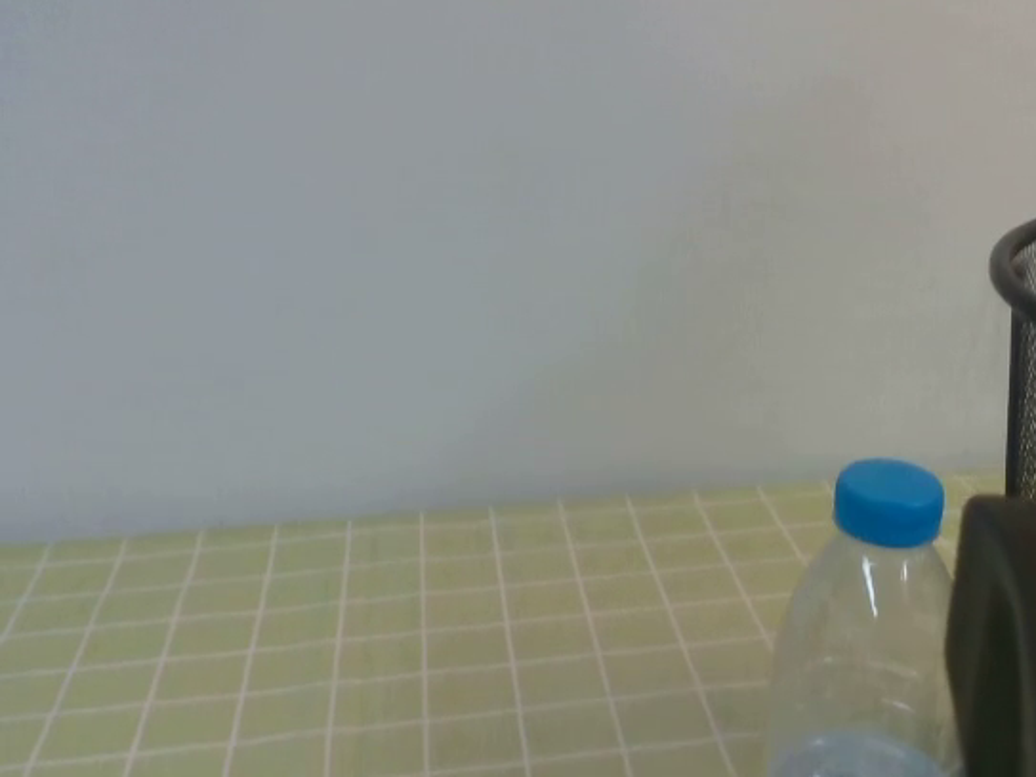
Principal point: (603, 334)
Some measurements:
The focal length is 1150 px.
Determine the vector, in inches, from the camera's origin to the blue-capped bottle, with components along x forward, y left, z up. [13.9, -3.1, -4.5]
